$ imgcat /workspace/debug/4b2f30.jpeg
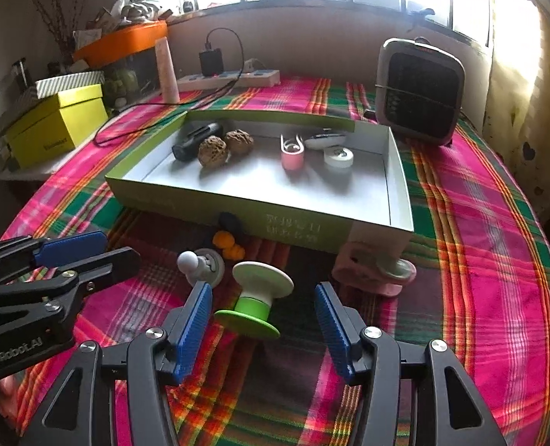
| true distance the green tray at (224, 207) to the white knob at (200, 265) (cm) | 4.0 |
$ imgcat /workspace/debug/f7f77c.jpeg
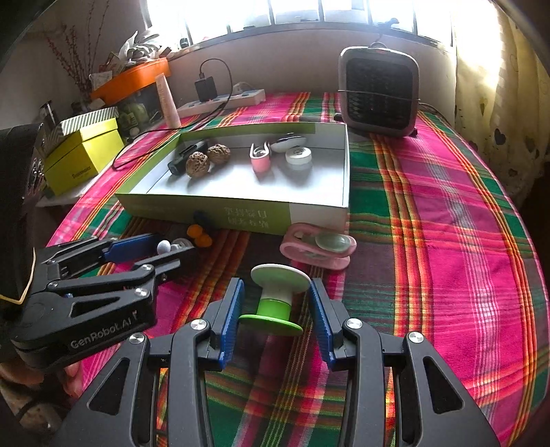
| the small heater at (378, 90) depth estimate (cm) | 21.1 |
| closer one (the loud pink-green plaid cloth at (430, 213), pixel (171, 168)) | loud pink-green plaid cloth at (430, 213) |
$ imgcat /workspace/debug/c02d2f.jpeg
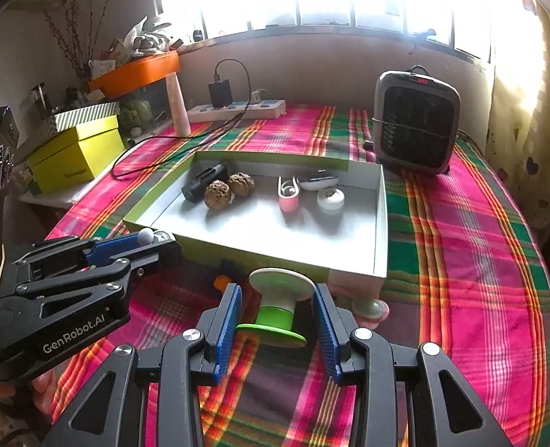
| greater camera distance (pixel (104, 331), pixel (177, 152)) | pixel (177, 152) |
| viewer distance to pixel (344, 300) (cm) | 14.9 |
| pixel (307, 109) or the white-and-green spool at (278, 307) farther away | pixel (307, 109) |
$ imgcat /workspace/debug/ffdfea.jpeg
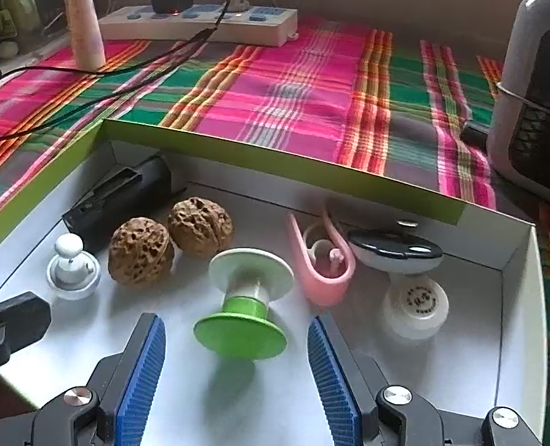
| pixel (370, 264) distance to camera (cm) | 15.2 |
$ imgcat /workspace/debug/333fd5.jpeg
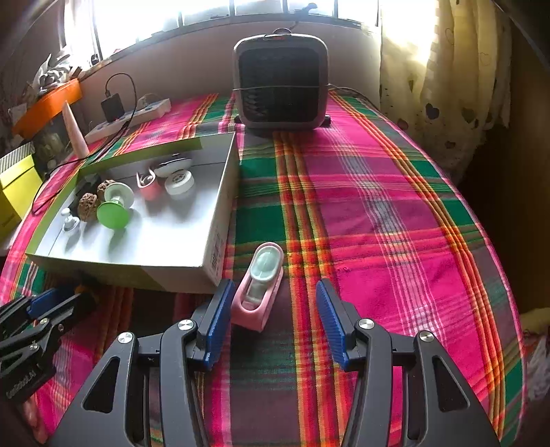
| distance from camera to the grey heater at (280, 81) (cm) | 20.2 |
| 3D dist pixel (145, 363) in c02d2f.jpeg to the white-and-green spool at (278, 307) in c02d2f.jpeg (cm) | 6.3 |
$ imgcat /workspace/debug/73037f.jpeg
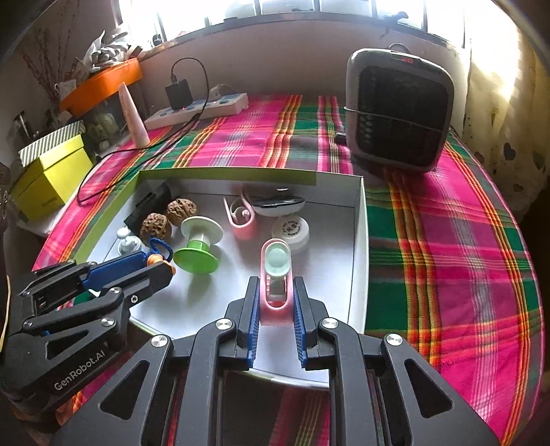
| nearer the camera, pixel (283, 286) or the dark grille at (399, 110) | pixel (283, 286) |
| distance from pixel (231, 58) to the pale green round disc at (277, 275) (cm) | 54.9 |
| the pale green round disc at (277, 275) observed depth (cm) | 11.1 |
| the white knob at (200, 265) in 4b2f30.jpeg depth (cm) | 12.8 |
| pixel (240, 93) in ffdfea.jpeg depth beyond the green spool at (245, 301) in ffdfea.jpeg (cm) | 15.8 |
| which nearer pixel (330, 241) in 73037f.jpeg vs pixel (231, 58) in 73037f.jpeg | pixel (330, 241) in 73037f.jpeg |
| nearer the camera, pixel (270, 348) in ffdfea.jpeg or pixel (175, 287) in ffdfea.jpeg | pixel (270, 348) in ffdfea.jpeg |
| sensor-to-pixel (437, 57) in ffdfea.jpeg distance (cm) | 37.9 |
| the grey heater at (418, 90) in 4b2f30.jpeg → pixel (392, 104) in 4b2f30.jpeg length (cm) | 4.3 |
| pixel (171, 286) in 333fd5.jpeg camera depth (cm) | 11.8 |
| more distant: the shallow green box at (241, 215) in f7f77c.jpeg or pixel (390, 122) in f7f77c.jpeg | pixel (390, 122) in f7f77c.jpeg |
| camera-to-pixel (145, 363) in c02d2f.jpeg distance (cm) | 6.1 |
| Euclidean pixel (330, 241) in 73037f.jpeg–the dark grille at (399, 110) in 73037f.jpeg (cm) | 14.7 |
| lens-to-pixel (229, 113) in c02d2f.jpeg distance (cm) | 48.3 |
